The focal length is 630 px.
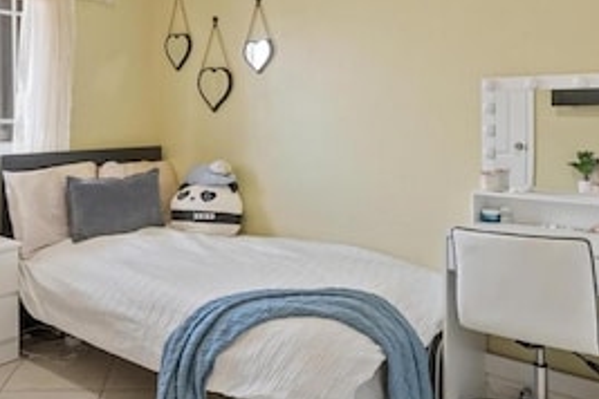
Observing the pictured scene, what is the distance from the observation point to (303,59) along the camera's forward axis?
145 inches

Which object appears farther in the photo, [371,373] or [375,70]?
[375,70]

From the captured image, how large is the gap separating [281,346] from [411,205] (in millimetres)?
1303

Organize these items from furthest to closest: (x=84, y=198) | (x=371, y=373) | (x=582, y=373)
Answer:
(x=84, y=198)
(x=582, y=373)
(x=371, y=373)

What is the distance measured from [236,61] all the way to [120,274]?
1657 millimetres

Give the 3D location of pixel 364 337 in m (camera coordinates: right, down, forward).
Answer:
(0.21, 0.48, 2.39)

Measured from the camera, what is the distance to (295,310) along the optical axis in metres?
2.43

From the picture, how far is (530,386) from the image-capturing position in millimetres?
3042

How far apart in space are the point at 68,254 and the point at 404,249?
69.7 inches

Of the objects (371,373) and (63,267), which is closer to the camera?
(371,373)

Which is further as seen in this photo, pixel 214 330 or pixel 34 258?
pixel 34 258

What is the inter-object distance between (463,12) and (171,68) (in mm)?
2132

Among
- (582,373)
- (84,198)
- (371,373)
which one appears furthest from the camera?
(84,198)

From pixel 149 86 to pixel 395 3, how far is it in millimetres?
1995

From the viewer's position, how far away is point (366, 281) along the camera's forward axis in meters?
2.95

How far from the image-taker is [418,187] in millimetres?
3307

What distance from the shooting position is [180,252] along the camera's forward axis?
11.0 feet

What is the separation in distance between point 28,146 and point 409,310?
2.42 m

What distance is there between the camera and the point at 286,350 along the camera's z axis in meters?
2.30

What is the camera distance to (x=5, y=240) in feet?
10.8

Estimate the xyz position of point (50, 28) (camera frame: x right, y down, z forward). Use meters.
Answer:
(-1.56, -1.07, 3.63)

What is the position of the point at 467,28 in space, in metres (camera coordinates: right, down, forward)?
(0.79, -0.84, 3.06)

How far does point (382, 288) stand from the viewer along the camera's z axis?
9.50 feet
